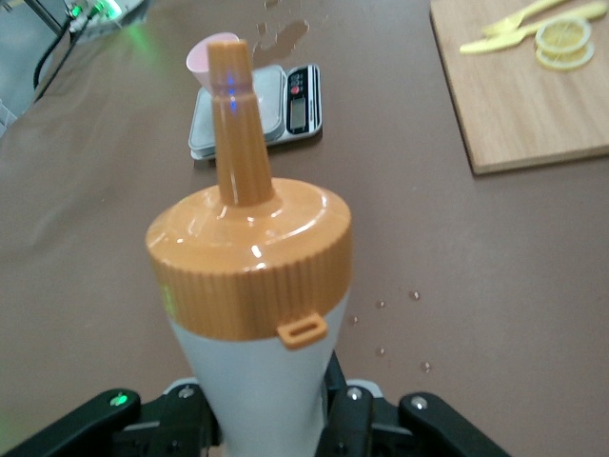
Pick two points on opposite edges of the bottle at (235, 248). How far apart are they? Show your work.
Real size ≈ 4.4 cm
Edges: (148, 248), (351, 248)
Apparent size = 351 - 148 = 203 px
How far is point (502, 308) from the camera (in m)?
0.35
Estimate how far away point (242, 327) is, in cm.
7.6
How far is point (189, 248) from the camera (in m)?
0.07
